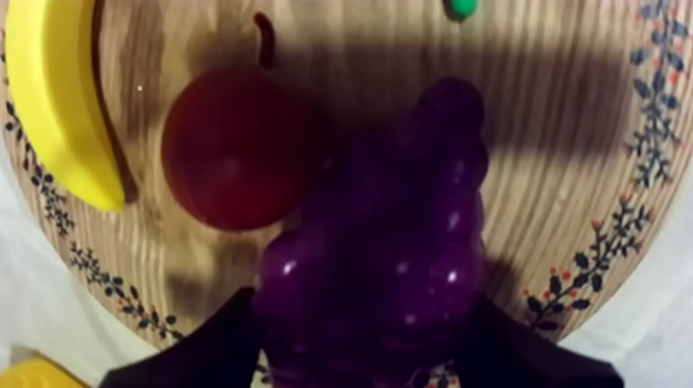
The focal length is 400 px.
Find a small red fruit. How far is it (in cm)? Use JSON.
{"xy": [237, 150], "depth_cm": 10.2}
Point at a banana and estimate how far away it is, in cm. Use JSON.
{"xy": [57, 92], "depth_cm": 12.1}
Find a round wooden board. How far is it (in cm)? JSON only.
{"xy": [578, 134], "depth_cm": 12.3}
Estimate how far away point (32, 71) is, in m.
0.114
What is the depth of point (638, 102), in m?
0.112
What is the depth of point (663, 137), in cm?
11.2
